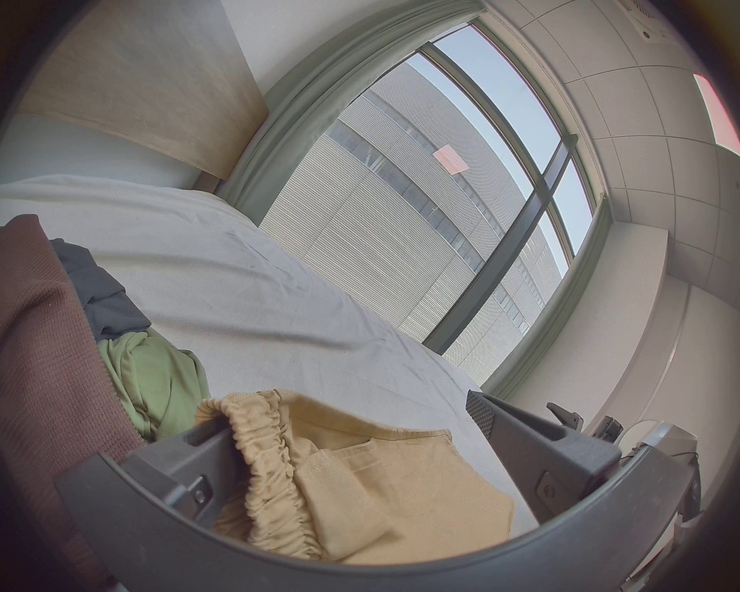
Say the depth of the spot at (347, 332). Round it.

Relative to the camera, the spot at (347, 332) sits at a depth of 21 inches.

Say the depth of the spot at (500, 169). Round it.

Relative to the camera, the spot at (500, 169) sits at a depth of 43 inches.

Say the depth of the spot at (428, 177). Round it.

Relative to the camera, the spot at (428, 177) sits at a depth of 41 inches.

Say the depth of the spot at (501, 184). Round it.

Relative to the camera, the spot at (501, 184) sits at a depth of 45 inches.

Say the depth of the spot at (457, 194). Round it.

Relative to the camera, the spot at (457, 194) sits at a depth of 44 inches.

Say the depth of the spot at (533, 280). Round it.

Relative to the camera, the spot at (533, 280) sits at a depth of 53 inches.

